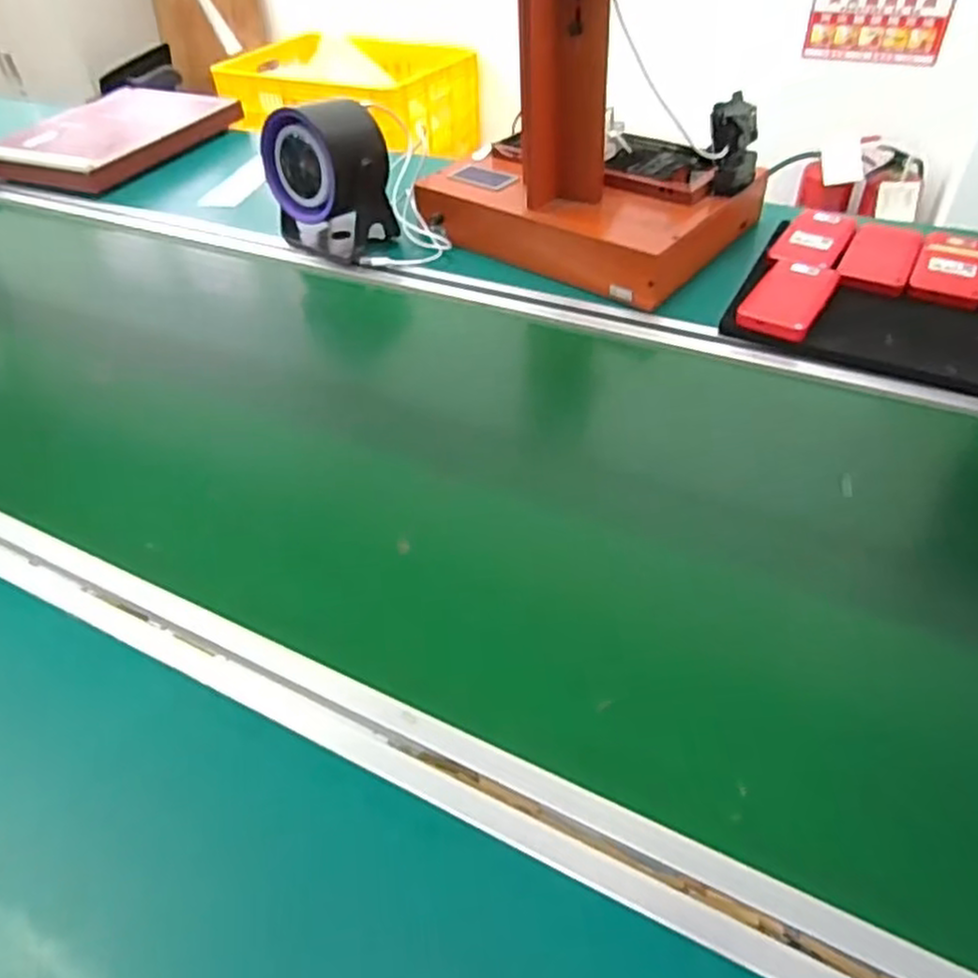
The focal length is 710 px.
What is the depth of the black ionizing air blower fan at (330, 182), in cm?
81.7
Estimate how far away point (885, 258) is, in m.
0.726
